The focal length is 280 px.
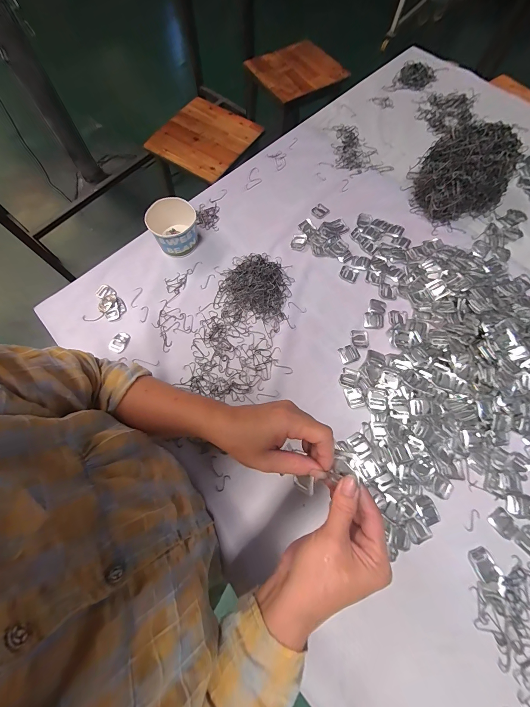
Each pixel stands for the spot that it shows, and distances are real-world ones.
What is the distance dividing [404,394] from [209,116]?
1055 mm

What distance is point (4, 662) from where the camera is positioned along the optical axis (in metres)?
0.133

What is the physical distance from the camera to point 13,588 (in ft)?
0.502

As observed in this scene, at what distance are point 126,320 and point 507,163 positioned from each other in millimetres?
750

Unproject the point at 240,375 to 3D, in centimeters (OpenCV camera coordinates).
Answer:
(-4.8, 3.3, 49.6)

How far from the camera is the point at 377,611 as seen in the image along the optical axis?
429 mm

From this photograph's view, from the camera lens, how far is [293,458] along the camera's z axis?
0.281 metres

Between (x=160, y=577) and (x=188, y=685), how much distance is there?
67mm

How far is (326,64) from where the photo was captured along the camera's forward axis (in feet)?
3.151

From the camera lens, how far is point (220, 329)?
0.516m

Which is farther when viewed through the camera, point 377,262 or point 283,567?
point 377,262

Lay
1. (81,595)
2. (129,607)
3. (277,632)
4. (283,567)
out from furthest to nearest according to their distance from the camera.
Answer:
1. (283,567)
2. (277,632)
3. (129,607)
4. (81,595)

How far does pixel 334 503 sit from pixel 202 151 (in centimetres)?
103.3

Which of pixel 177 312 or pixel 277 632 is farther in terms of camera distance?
pixel 177 312

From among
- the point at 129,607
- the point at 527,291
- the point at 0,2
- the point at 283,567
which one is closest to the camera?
the point at 129,607

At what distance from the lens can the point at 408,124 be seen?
26.67 inches

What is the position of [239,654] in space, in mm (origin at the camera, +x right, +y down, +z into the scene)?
(-24, 245, 249)

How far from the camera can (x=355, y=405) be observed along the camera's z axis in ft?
1.621

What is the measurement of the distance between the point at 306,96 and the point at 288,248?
0.835 meters

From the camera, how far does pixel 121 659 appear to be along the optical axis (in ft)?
0.598

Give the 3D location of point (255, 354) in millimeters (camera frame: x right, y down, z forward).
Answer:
(-23, -4, 507)

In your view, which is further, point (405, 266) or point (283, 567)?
point (405, 266)

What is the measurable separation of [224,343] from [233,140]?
2.518 ft
